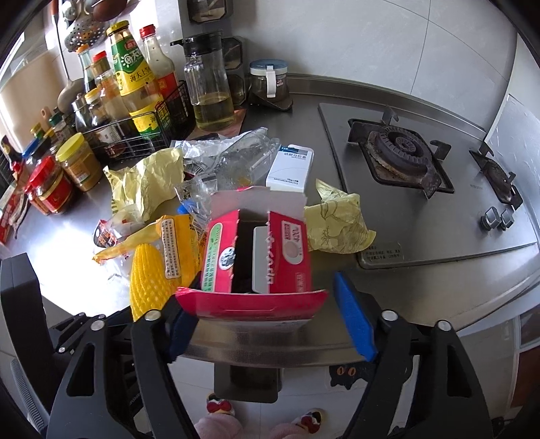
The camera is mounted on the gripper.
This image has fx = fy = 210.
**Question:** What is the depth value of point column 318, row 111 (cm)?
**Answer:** 42.3 cm

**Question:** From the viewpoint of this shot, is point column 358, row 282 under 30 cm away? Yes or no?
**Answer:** yes

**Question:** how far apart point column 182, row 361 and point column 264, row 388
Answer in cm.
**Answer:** 52.9 cm

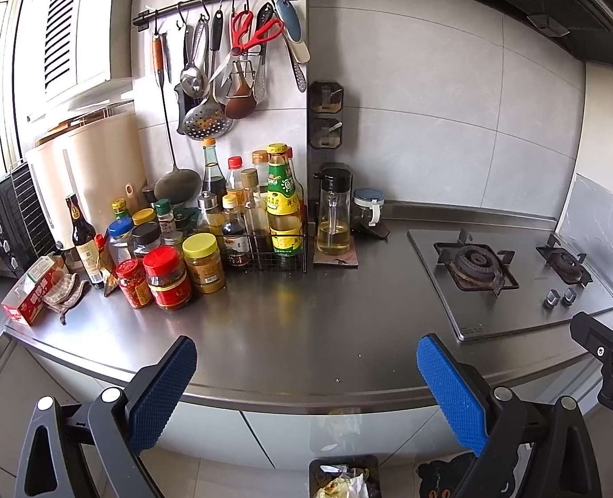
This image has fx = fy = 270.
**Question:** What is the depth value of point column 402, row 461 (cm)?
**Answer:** 71.5 cm

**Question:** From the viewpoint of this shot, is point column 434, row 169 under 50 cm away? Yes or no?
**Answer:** no

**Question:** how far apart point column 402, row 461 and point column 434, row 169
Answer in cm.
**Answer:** 101.2 cm

